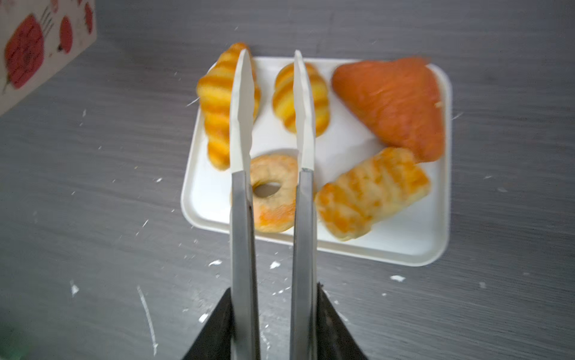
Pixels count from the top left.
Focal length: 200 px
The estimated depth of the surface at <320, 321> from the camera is 7 cm.
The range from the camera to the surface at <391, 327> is 21 cm.
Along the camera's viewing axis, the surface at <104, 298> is 27 cm out.
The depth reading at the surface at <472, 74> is 24 cm.
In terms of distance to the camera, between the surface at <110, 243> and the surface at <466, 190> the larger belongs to the surface at <110, 243>.
